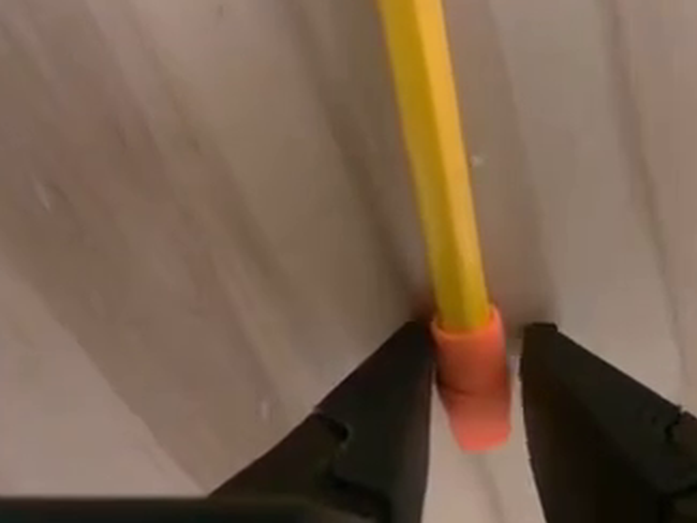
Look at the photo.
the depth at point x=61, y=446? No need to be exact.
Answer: 101 millimeters or so.
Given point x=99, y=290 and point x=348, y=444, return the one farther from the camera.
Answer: Point x=99, y=290 is further away.
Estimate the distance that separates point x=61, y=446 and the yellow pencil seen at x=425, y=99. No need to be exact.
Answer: It's about 70 millimeters.
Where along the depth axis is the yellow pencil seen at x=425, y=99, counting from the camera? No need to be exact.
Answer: 73 millimeters.
